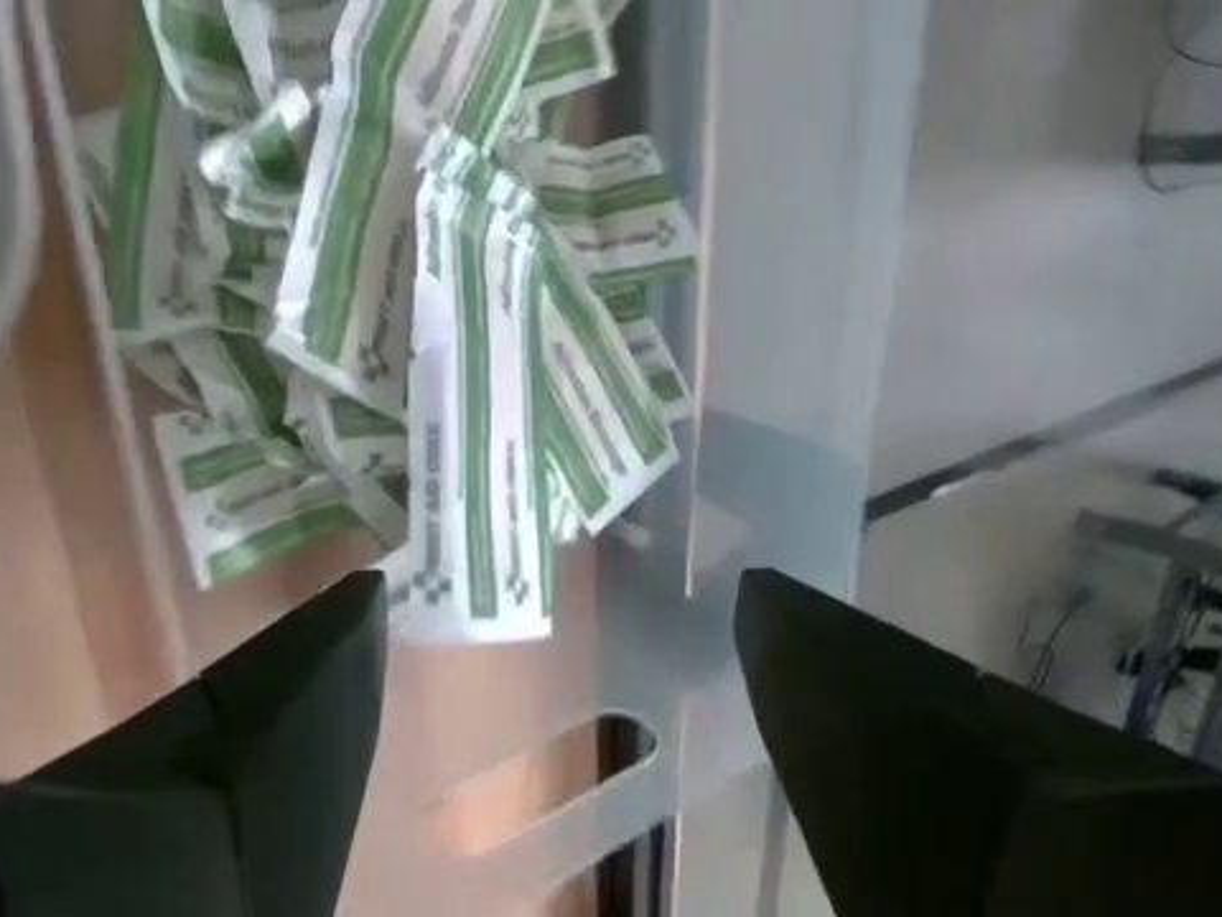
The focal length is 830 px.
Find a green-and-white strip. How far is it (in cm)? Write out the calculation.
Location: (602, 187)
Edges: (580, 148), (647, 282)
Apparent size = sqrt((647 - 580)^2 + (282 - 148)^2) = 150 px
Real size ≈ 3.4 cm
Distance = focal length * real size / apparent size = 830 * 3.4 / 150 = 18.8 cm
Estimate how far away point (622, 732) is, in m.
0.268
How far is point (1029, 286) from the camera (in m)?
2.078
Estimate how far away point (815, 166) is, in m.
0.161
